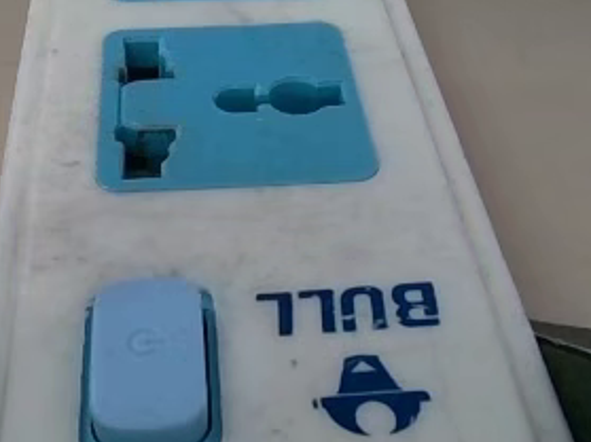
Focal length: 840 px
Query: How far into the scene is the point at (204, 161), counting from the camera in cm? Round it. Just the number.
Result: 10
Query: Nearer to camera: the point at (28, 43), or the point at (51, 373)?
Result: point at (51, 373)
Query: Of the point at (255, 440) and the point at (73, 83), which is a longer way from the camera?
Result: point at (73, 83)
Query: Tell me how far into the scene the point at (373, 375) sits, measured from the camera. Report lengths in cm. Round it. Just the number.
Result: 8
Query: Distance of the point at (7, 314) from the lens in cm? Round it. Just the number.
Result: 8
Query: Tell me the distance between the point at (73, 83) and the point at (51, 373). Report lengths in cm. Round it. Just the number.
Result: 5
